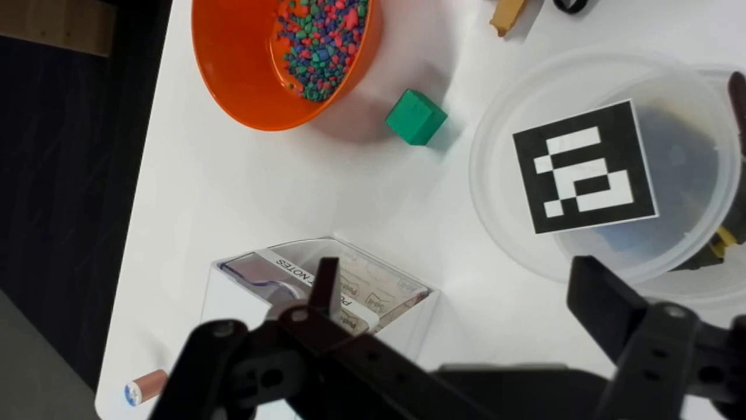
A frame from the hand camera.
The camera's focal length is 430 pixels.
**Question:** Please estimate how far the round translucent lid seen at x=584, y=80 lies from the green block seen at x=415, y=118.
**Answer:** About 0.123 meters

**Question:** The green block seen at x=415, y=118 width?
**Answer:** About 0.037 meters

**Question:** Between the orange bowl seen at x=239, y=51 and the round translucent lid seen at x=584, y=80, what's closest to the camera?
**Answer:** The round translucent lid

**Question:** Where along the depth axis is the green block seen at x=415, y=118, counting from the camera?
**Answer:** About 0.314 meters

